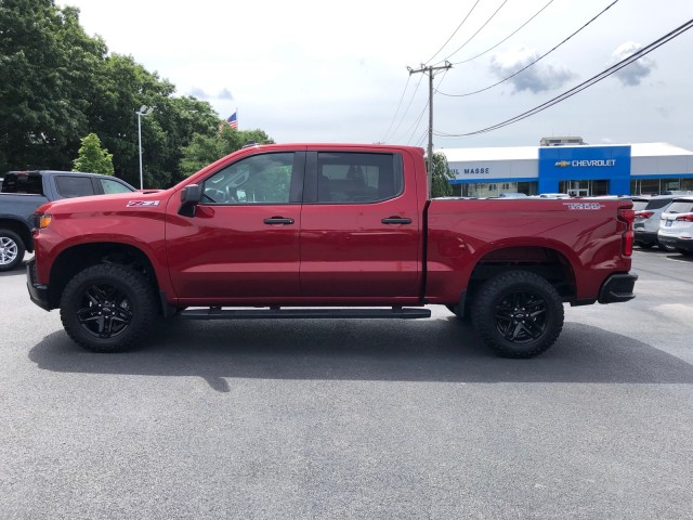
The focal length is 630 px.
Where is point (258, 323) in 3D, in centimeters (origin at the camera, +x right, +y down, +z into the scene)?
(-106, 76, 758)

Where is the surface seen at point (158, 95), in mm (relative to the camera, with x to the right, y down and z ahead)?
(-17339, -15140, 58000)

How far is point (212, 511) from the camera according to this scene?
313 centimetres

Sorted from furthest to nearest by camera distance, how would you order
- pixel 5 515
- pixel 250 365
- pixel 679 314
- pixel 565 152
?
pixel 565 152 → pixel 679 314 → pixel 250 365 → pixel 5 515

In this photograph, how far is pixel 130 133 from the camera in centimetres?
5003

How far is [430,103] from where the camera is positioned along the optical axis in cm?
4159

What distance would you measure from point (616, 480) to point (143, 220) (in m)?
4.46

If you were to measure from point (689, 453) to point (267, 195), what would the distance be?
158 inches

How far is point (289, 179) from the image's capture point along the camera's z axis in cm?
602

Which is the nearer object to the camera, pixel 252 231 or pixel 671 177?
pixel 252 231

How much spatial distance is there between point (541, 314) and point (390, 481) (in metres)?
3.13

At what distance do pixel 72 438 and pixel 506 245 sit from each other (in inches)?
157

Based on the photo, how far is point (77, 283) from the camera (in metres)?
5.93

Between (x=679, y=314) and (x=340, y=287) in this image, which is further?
(x=679, y=314)

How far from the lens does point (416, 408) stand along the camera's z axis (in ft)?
15.1

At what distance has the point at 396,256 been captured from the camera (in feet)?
19.3

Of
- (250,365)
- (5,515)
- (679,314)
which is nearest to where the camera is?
(5,515)

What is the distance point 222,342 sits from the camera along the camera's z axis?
6617mm

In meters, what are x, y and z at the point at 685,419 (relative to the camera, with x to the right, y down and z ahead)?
(2.41, 1.13, 4.46)

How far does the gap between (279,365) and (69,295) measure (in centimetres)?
211

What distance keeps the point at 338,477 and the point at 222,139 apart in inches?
2417

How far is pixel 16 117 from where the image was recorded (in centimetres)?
3281

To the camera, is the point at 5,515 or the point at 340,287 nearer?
the point at 5,515
